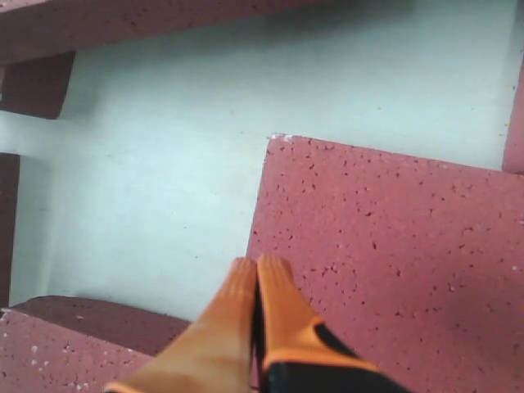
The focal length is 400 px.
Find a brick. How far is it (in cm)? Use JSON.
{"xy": [403, 246], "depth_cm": 17.5}
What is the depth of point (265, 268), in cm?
10.7
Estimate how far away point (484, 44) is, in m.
0.215
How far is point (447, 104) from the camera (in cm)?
21.9
